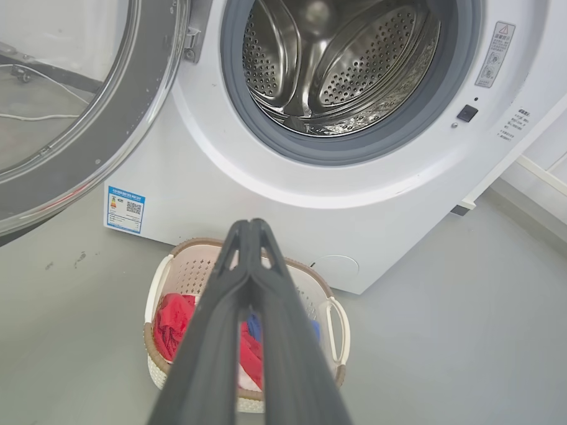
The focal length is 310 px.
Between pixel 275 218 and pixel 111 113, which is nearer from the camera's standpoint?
pixel 111 113

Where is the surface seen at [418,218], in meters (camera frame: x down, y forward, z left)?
(0.011, 0.579, -0.247)

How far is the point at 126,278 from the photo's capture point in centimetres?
56.7

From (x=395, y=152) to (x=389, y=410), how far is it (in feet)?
1.614

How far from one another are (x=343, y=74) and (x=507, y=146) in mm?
459

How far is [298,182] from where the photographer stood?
54.2cm

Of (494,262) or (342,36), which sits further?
(494,262)

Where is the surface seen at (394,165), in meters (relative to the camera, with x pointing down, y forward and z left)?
(-0.078, 0.524, -0.184)

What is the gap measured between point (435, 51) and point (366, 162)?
0.602ft

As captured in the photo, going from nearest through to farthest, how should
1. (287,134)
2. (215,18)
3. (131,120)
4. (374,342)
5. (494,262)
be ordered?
(131,120) < (215,18) < (287,134) < (374,342) < (494,262)

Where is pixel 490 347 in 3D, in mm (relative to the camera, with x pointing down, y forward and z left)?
(363, 839, -554)

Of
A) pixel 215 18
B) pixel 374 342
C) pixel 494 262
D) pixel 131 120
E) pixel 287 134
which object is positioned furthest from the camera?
pixel 494 262

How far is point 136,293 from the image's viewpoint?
554mm

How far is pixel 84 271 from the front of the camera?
21.48 inches

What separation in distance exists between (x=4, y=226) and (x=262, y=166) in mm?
363

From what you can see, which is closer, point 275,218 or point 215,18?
point 215,18

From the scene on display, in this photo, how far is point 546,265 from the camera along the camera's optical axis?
51.99 inches

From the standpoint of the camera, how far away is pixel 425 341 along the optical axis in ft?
2.520

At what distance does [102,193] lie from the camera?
0.687m

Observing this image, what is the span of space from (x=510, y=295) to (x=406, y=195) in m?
0.816

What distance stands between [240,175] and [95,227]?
0.352 metres

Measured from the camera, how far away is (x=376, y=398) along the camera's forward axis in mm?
608

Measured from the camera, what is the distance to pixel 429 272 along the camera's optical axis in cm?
97.7
